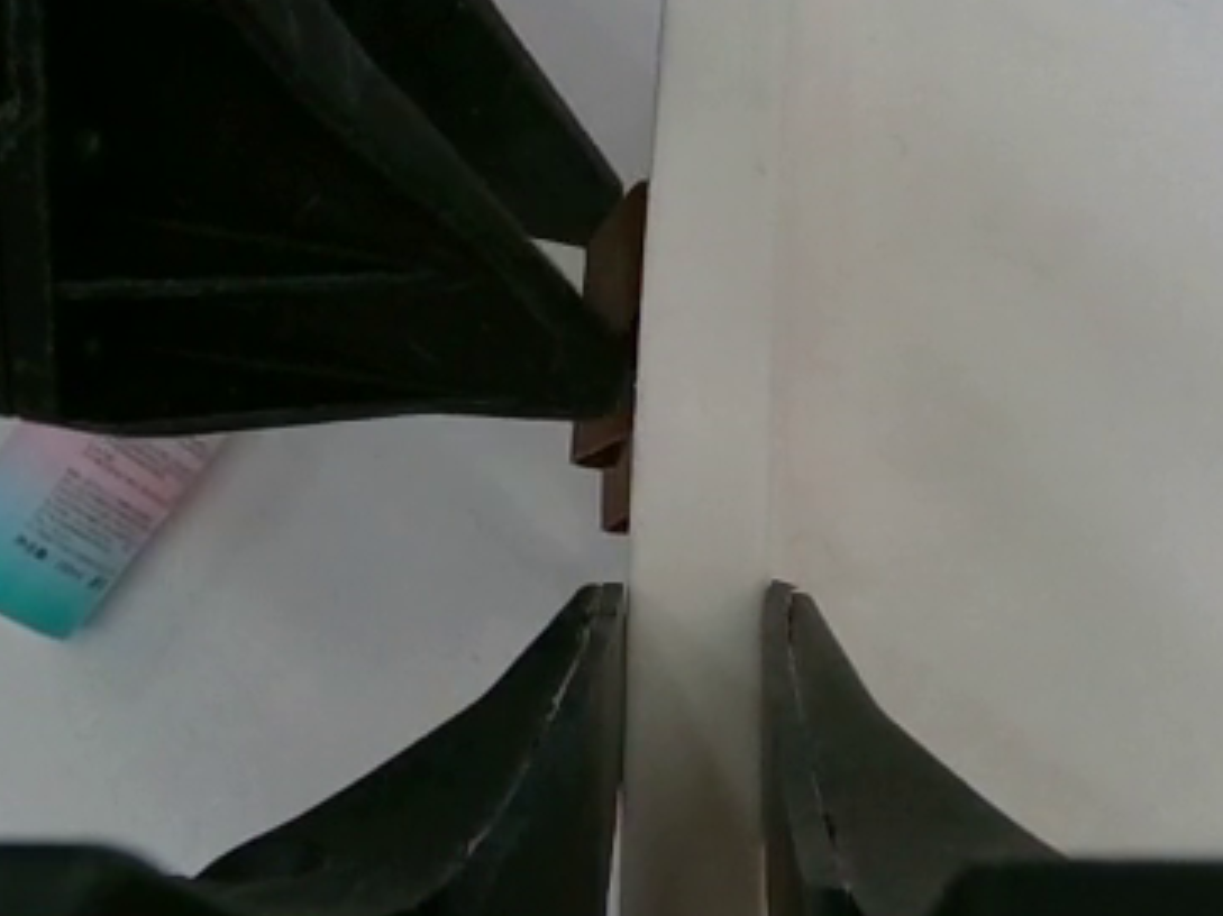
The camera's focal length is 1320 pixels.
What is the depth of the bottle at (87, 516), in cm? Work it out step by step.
True size ~ 4.4 cm
Edge pixels: (1, 448), (138, 557)
Size in pixels = sqrt((138 - 1)**2 + (557 - 448)**2) = 175 px
Depth = focal length * true size / size in pixels = 1320 * 4.4 / 175 = 33.2 cm
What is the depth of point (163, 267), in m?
0.163
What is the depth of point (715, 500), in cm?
14.6
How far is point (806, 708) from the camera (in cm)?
10.5
